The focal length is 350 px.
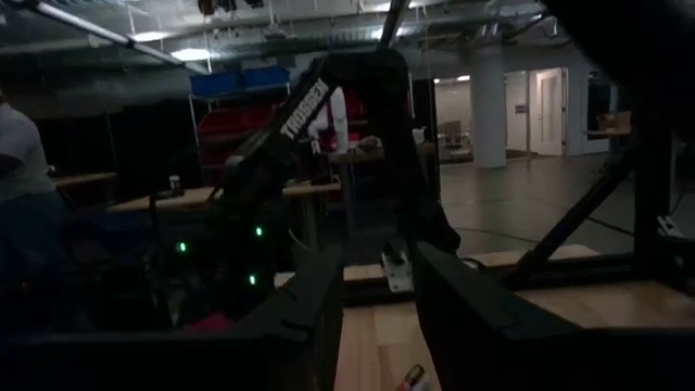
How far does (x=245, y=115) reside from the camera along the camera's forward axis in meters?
3.741

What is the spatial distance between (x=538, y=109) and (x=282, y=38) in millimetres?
3636

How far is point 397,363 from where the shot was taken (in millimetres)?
450

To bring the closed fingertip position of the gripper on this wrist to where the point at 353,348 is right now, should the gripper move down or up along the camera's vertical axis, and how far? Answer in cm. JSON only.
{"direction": "down", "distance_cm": 19.0}

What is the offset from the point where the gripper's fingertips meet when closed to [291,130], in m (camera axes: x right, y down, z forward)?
(-0.082, -0.103, 0.327)

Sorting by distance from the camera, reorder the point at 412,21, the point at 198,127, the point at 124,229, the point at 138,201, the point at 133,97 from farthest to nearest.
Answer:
the point at 412,21
the point at 133,97
the point at 198,127
the point at 138,201
the point at 124,229

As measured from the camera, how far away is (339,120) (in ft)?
8.396

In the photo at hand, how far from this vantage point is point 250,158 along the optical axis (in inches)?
15.75

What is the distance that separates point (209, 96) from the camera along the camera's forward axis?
361.5 cm

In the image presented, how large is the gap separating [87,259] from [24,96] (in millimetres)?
3152

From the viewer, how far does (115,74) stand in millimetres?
4110

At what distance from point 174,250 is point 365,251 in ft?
8.219

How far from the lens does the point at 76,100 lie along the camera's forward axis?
4.108 m

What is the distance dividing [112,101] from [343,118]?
3226 millimetres

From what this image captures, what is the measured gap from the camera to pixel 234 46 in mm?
4454

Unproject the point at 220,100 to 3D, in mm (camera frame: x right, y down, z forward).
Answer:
(-1368, -1042, 3718)

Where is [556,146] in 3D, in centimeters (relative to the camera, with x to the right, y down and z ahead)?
(296.3, -75.4, 500.7)

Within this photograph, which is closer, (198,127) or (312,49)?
(198,127)

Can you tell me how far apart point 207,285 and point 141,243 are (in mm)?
2670

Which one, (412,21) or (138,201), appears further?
(412,21)

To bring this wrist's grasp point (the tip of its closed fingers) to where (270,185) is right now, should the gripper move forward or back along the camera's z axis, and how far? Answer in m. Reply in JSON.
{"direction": "forward", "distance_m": 0.298}

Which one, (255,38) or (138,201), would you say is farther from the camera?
(255,38)

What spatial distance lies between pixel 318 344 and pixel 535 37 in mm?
5787

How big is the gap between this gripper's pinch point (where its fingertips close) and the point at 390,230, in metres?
3.022

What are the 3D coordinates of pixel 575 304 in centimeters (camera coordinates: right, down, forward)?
(34.9, 16.4, 54.1)

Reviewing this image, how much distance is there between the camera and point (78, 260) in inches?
88.94

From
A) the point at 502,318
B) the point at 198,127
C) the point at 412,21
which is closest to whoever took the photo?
the point at 502,318
